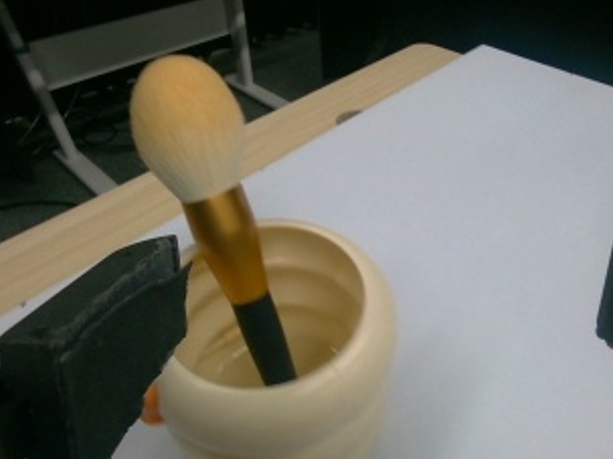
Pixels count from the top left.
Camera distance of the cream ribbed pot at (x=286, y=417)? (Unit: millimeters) 147
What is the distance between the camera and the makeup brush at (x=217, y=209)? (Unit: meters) 0.164
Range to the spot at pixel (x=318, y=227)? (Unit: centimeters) 19.7
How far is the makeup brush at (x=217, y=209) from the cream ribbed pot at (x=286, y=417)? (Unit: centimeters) 7.6
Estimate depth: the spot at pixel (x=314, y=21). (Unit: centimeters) 245.4
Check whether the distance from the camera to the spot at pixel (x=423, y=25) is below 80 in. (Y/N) Y
